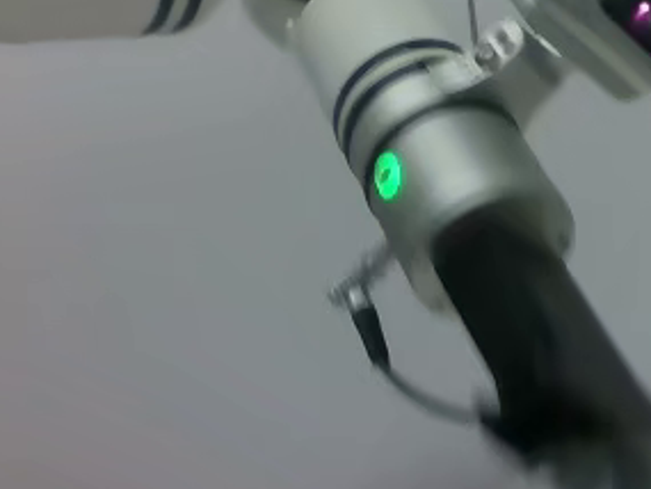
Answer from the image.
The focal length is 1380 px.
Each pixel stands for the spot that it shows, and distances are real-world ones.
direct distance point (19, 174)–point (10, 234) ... 3.8cm.
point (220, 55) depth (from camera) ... 87.8cm.
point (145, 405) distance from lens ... 90.6cm.
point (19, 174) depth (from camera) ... 89.2cm.
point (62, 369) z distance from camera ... 90.5cm.
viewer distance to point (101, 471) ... 91.2cm.
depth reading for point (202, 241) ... 89.2cm.
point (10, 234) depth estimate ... 89.7cm.
